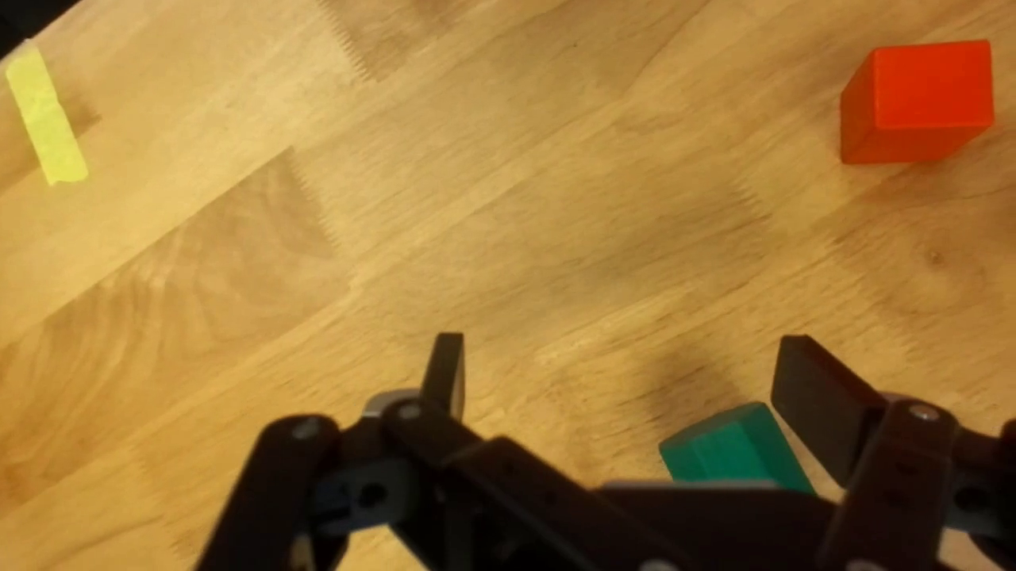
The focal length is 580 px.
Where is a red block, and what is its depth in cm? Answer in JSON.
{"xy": [921, 99], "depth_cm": 18.0}
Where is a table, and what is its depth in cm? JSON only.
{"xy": [477, 222], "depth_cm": 24.4}
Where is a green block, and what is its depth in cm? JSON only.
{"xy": [738, 453], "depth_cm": 17.5}
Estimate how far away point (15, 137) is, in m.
0.31
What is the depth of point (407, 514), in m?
0.12
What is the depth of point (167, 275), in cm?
27.7
